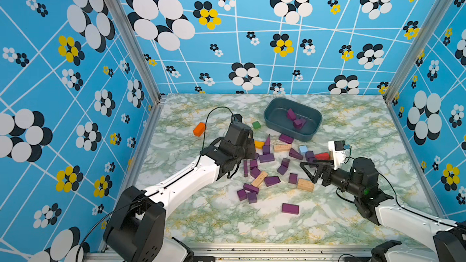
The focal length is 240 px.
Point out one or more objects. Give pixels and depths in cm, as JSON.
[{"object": "purple brick beside bin", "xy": [284, 138], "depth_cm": 106.3}, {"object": "purple tall triangle brick", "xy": [266, 151], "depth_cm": 100.8}, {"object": "natural wood printed brick", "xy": [278, 148], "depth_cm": 102.5}, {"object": "lone purple brick", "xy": [293, 209], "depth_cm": 86.9}, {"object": "natural wood slanted brick", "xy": [256, 183], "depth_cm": 92.6}, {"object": "purple long brick", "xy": [270, 181], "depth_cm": 92.5}]
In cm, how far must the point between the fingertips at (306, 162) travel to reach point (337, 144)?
13.5
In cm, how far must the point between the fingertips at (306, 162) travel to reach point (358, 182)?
19.3
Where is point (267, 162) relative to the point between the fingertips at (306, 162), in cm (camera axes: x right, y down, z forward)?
-13.0, 2.7, 16.3
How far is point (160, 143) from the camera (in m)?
1.063
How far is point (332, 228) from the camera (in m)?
0.838
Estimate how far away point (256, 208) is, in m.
0.878
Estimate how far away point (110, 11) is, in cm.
88.8
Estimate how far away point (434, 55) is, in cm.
95.1
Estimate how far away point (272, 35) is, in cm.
101.9
